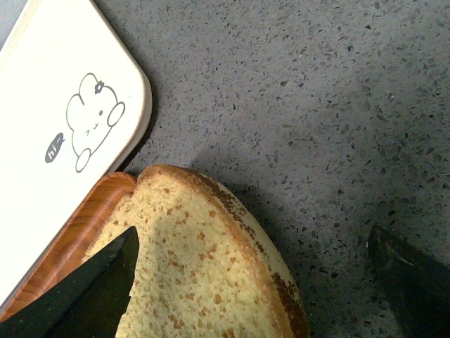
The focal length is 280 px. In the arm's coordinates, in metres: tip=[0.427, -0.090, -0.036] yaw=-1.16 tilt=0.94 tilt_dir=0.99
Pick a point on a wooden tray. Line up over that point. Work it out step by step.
Wooden tray: at (63, 256)
Where the gripper would land: (247, 235)
Gap right in the image ≈ -0.161 m
Gap up in the image ≈ -0.018 m
Image right, in the arm's axes = (cos(yaw), sin(yaw)) = (cos(-1.16), sin(-1.16)) = (0.399, -0.917)
Image up, in the arm's axes = (-sin(yaw), cos(yaw)) = (0.917, 0.399)
Move = gap right · image right + gap up · image up = -0.161 · (0.399, -0.917) + (-0.018) · (0.917, 0.399) = (-0.081, 0.140) m
New position = tip + move = (0.427, -0.090) + (-0.081, 0.140) = (0.346, 0.050) m
Length of the move = √((-0.081)² + 0.140²) = 0.162 m
Lined up before moving (within 0.02 m)? 0.162 ≥ 0.02, so no
